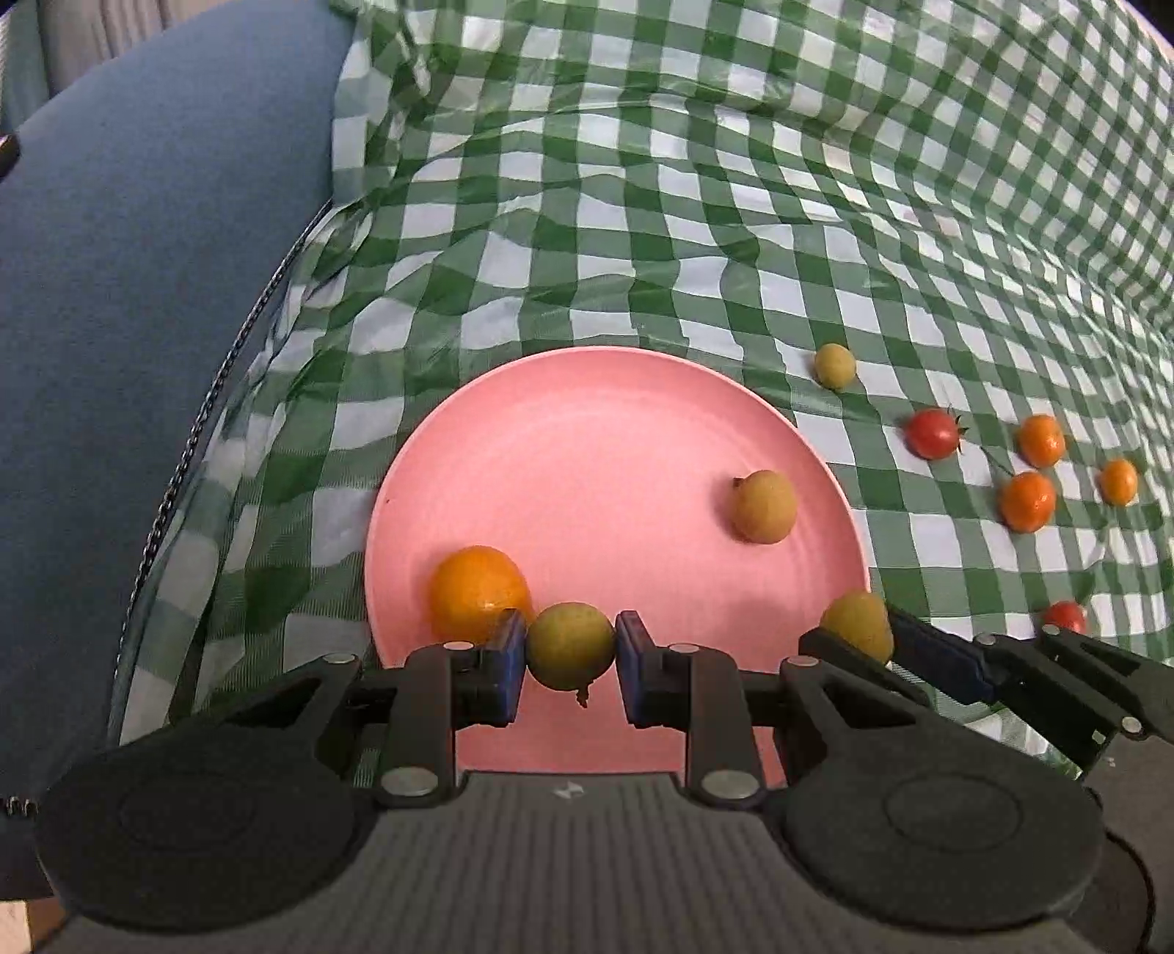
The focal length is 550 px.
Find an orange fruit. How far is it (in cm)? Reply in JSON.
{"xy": [475, 584], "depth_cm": 18.0}
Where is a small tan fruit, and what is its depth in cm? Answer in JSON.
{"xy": [764, 508], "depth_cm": 22.0}
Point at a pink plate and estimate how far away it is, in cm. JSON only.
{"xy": [593, 465], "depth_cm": 23.9}
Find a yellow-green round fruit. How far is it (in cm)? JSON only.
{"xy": [858, 617], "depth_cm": 16.5}
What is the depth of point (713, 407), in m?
0.250
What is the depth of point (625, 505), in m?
0.233
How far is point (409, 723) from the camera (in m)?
0.073
